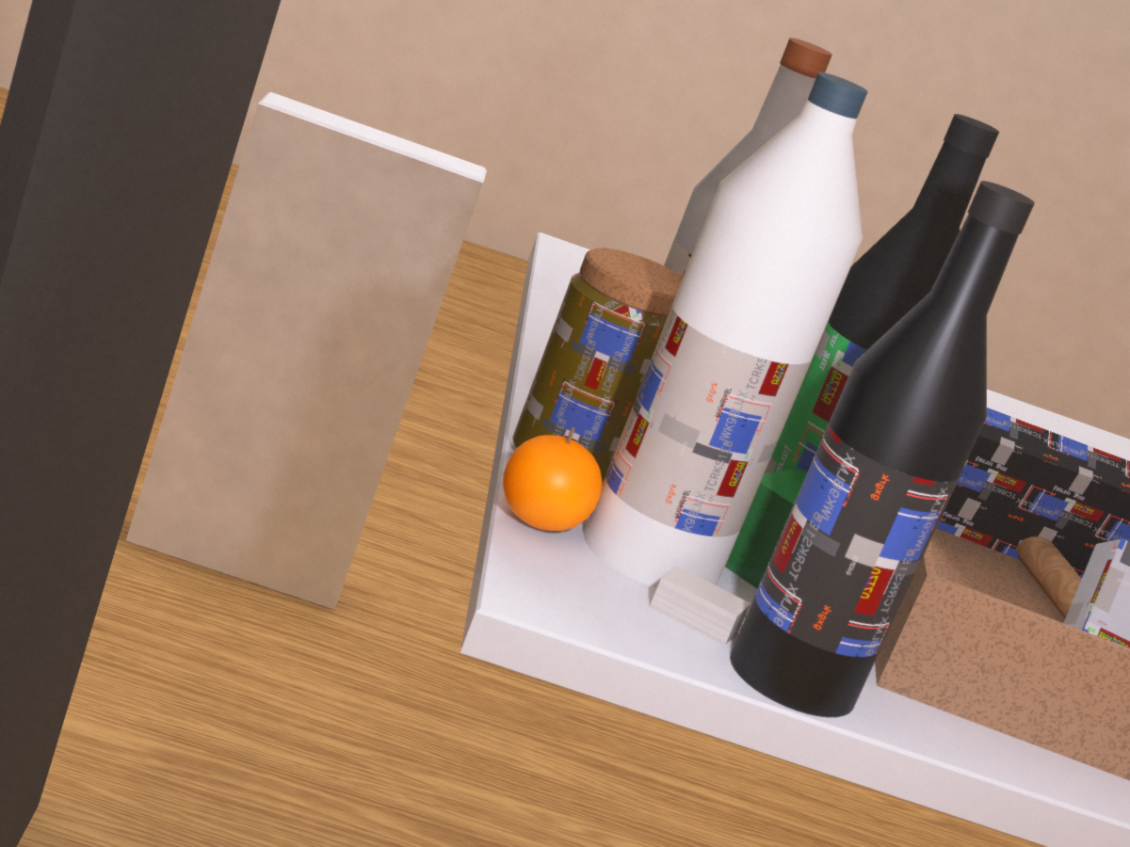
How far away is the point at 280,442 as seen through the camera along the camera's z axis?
8.585ft

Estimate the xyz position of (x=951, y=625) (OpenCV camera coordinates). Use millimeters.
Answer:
(223, 116, 1154)

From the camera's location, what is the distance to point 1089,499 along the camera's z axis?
140.6 centimetres

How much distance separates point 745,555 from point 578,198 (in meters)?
3.359

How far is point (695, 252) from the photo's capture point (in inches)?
45.62

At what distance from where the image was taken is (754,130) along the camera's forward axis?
4.325ft

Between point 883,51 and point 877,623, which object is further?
point 883,51

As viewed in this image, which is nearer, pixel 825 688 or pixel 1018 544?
pixel 825 688

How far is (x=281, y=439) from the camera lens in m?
2.615

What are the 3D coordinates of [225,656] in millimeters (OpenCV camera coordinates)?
(-423, 290, 2491)

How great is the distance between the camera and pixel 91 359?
1.403 m

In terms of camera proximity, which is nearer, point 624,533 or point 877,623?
point 877,623

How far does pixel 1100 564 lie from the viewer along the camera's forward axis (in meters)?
1.217

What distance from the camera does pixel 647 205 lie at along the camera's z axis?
4563 mm

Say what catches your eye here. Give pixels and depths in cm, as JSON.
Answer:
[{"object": "bottle", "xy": [880, 481], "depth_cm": 105.6}]

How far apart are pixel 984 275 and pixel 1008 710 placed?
278mm

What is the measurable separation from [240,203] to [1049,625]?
1.573 meters

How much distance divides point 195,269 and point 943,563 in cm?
78.8
